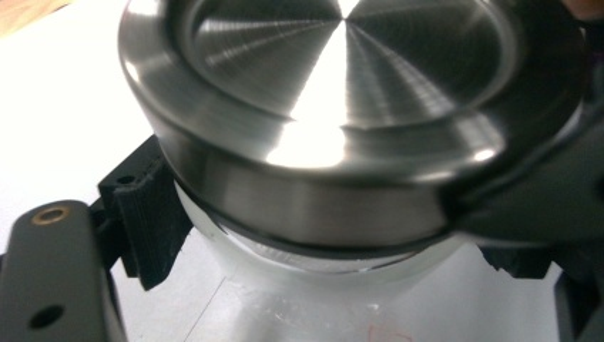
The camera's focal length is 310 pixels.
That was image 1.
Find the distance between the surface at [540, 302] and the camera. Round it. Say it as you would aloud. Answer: nineteen centimetres
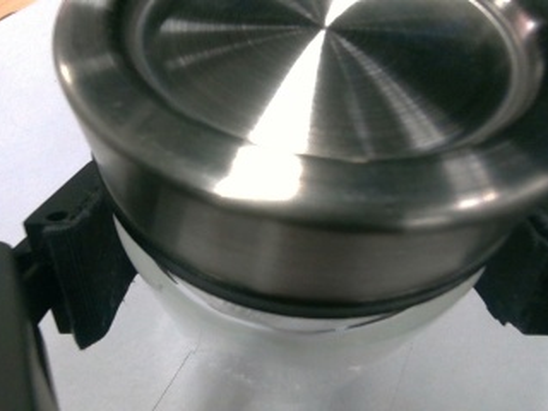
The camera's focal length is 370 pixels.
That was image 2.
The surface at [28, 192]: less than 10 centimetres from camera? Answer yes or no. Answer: no
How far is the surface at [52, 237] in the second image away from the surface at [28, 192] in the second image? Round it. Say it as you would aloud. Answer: eighteen centimetres
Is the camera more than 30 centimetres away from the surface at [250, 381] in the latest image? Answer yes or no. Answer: no
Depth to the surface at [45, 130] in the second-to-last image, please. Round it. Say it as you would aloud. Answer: twenty-three centimetres
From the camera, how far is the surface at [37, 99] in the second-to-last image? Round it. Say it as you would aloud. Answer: twenty-five centimetres
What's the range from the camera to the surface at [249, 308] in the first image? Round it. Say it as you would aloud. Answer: seventeen centimetres
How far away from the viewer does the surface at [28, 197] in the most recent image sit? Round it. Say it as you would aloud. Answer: twenty-two centimetres
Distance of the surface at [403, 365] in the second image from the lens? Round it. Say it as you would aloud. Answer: eighteen centimetres
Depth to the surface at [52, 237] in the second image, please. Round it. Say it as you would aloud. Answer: seven centimetres
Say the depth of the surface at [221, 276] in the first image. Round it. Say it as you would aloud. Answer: eighteen centimetres
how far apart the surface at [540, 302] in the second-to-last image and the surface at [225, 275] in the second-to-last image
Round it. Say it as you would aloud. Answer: nineteen centimetres
